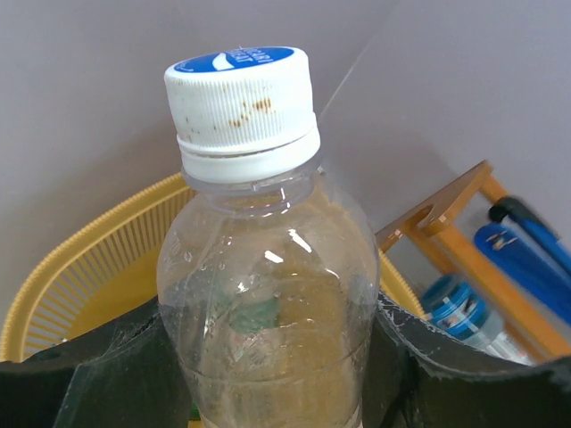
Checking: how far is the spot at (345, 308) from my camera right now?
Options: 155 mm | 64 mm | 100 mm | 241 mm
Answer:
100 mm
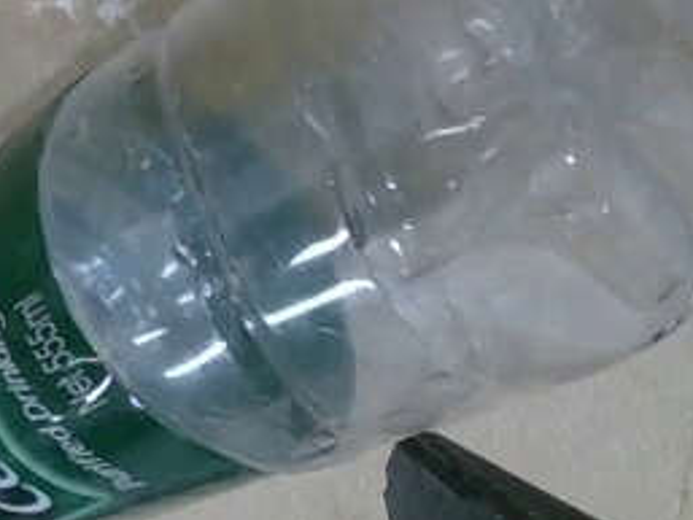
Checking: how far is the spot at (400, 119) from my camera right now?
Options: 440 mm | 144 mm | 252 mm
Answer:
144 mm
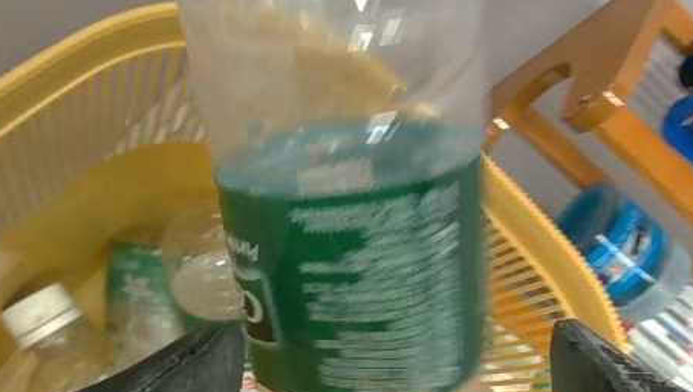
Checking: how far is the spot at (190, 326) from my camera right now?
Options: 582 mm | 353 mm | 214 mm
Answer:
353 mm
